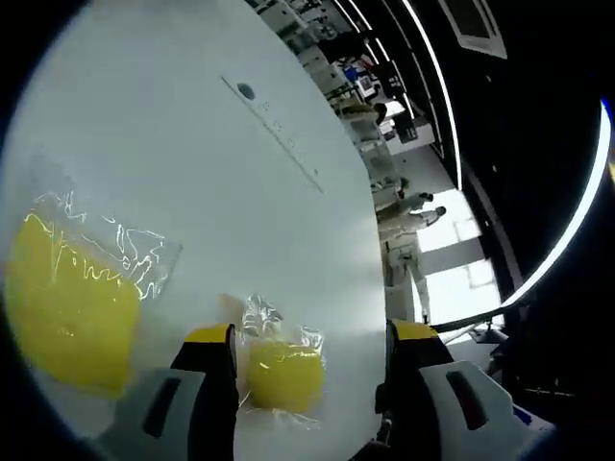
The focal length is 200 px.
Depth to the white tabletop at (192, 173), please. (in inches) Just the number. 6.4
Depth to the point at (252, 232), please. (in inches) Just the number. 8.5
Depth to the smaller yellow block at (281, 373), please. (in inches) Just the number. 5.5
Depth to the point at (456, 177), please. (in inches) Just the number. 175.1
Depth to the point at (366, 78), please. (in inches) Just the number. 94.7
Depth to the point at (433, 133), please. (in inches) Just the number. 199.6
